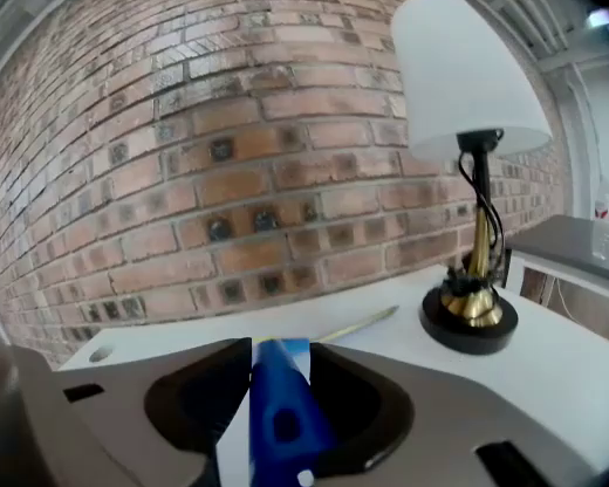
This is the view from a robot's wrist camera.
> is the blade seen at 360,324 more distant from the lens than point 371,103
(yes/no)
no
